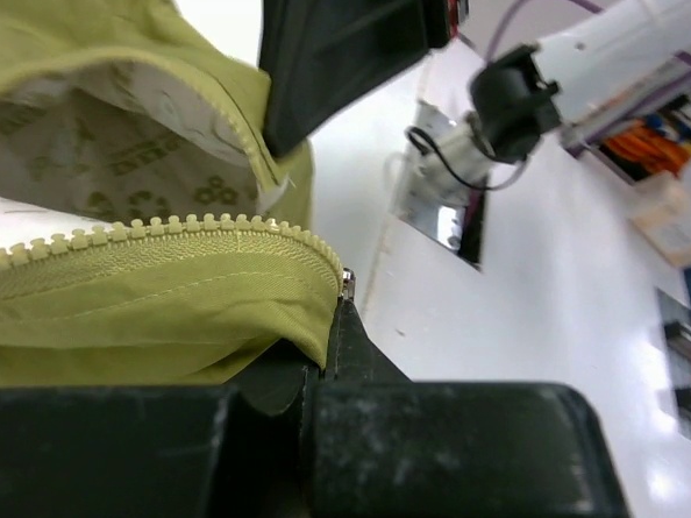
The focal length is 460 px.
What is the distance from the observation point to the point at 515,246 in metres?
0.570

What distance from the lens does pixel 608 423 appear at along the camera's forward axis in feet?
1.734

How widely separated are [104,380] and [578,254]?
26.28 inches

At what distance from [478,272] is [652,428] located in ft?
1.049

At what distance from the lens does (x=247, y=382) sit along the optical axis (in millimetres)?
82

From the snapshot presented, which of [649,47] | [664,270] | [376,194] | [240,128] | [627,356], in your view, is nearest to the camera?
[240,128]

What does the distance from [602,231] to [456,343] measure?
0.419 meters

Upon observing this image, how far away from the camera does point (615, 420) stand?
0.537 metres

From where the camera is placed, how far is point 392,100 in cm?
56.0

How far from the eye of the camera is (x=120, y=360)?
0.333ft

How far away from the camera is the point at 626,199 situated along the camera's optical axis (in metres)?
0.812

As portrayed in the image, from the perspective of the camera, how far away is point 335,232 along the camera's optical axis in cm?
43.1

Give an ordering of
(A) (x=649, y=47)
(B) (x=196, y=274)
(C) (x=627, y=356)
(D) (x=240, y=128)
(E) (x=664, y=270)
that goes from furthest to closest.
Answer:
(E) (x=664, y=270) → (C) (x=627, y=356) → (A) (x=649, y=47) → (D) (x=240, y=128) → (B) (x=196, y=274)

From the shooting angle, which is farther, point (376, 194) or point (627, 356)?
point (627, 356)

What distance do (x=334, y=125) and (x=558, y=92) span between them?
221 millimetres

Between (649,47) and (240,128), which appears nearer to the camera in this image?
(240,128)

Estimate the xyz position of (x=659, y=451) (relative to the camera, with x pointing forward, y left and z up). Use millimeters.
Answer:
(559, -392, -240)

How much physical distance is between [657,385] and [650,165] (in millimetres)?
448

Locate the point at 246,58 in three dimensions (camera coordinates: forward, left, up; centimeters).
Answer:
(45.8, 10.0, 20.2)

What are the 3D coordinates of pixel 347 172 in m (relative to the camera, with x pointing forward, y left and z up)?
(0.469, -0.002, 0.089)

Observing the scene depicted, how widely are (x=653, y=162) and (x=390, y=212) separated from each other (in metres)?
0.662

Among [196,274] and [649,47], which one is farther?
[649,47]

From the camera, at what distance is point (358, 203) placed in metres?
0.461
